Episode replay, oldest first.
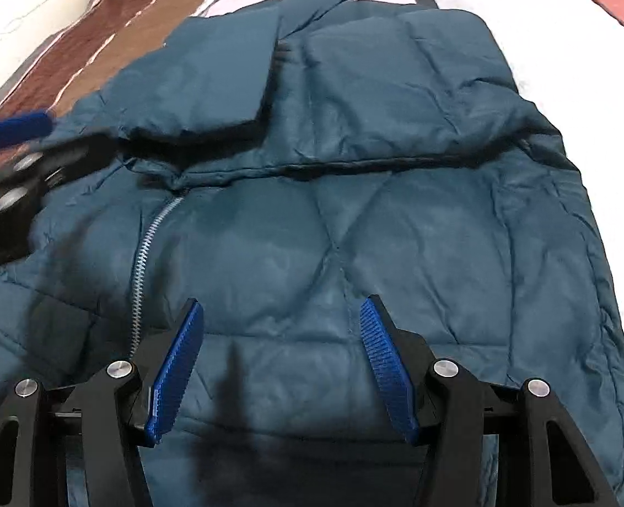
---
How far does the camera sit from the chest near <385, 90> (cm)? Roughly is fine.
~20 cm.
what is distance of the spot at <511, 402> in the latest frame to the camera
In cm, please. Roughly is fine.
~7 cm.
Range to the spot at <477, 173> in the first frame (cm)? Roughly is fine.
~17 cm.
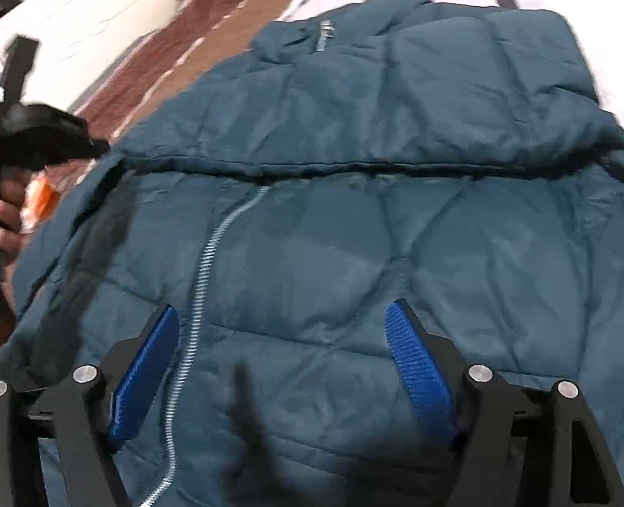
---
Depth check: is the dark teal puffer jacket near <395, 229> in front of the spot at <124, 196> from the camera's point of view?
Yep.
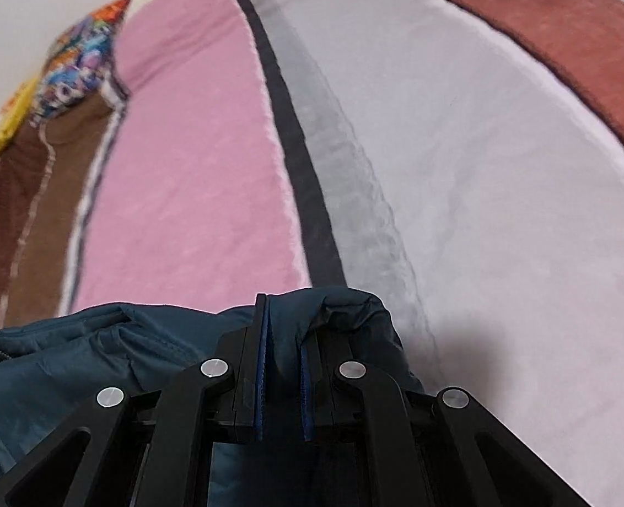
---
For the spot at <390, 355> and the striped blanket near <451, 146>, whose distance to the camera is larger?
The striped blanket near <451, 146>.
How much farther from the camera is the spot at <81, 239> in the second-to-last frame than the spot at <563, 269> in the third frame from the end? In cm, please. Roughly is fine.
18 cm.
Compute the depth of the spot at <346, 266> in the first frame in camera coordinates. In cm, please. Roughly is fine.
~16 cm.
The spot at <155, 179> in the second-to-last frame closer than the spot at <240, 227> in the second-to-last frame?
Nope.
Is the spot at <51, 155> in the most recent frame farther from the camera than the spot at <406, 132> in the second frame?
Yep.
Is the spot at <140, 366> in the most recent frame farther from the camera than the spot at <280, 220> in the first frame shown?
Nope.
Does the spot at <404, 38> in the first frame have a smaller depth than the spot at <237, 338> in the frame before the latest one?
Nope.
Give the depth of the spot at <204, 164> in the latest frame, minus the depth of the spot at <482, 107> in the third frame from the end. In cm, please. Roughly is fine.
23 cm.
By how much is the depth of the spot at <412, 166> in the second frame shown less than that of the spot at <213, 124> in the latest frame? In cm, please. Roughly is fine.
26 cm.
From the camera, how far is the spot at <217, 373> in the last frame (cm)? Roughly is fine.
~8 cm.
